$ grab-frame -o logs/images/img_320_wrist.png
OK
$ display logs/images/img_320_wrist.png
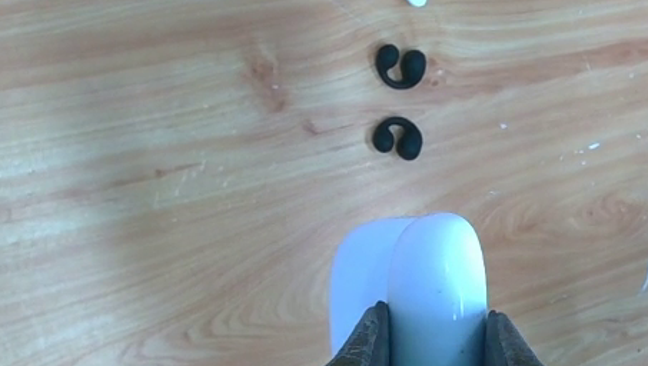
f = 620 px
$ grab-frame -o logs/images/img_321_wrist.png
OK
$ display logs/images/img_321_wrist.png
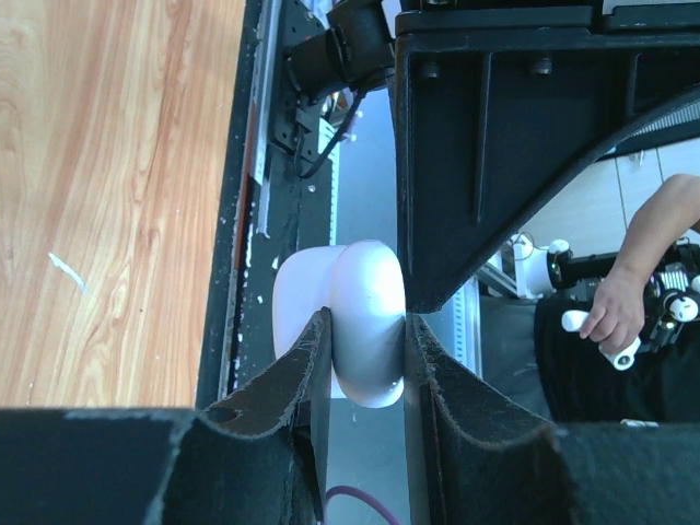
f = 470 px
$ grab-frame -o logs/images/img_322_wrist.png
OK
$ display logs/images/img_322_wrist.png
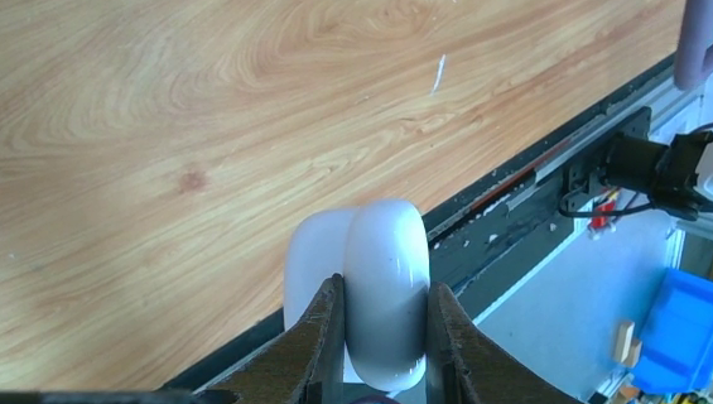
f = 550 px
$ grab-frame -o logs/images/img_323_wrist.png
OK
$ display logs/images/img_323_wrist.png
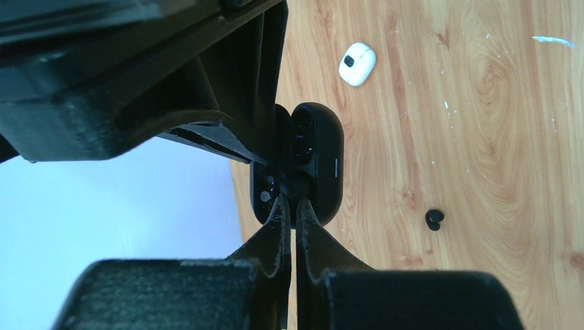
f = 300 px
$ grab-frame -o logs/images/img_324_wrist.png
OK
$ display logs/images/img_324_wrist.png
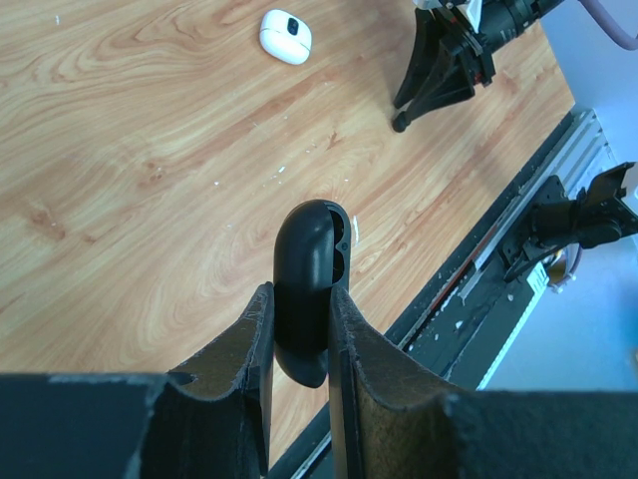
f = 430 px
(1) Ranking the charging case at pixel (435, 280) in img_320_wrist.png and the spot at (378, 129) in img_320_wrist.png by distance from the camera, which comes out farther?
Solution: The spot at (378, 129) in img_320_wrist.png
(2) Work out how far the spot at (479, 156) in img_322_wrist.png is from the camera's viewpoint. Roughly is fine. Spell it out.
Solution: Four hundred ninety-two millimetres
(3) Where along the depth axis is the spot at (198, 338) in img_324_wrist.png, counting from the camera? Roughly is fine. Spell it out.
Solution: Three hundred sixty-seven millimetres
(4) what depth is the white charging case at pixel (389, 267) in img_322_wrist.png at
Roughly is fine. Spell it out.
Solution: One hundred thirty-eight millimetres
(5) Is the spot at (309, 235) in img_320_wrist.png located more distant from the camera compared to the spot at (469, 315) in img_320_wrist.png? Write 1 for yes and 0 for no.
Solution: 1
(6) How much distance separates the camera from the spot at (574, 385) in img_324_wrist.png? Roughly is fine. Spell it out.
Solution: Six hundred seventy-six millimetres
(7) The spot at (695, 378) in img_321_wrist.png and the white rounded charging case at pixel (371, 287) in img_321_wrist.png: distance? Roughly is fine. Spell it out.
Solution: Nine hundred forty-two millimetres
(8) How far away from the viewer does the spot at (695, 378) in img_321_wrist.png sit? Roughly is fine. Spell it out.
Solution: Eight hundred fifteen millimetres
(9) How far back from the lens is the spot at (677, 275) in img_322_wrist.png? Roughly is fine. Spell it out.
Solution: Nine hundred forty-one millimetres
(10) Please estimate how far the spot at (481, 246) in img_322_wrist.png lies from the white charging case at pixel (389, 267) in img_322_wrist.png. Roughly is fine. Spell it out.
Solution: Four hundred seventeen millimetres
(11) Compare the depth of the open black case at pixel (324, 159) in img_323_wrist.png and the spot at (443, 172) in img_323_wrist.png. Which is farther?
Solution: The spot at (443, 172) in img_323_wrist.png
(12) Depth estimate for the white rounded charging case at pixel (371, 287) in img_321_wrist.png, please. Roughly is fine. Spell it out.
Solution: One hundred thirty-six millimetres
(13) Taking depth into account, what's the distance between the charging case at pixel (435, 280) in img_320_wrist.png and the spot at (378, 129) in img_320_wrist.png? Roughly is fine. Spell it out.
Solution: Two hundred ten millimetres
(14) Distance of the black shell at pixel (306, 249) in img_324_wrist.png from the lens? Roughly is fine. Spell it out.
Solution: One hundred forty-two millimetres
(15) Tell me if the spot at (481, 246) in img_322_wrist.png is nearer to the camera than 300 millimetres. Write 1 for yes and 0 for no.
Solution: 0
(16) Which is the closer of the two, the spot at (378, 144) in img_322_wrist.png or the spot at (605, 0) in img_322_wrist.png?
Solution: The spot at (378, 144) in img_322_wrist.png
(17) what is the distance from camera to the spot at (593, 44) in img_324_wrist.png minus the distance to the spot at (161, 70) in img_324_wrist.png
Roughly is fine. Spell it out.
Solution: Three hundred sixty-eight millimetres
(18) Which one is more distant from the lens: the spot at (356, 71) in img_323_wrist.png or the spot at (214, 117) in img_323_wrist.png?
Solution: The spot at (356, 71) in img_323_wrist.png
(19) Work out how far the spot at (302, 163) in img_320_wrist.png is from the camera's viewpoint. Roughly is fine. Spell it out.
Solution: Three hundred thirty-four millimetres
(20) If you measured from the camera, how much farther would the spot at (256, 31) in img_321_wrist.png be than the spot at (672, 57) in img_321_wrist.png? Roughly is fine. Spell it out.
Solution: Four hundred one millimetres
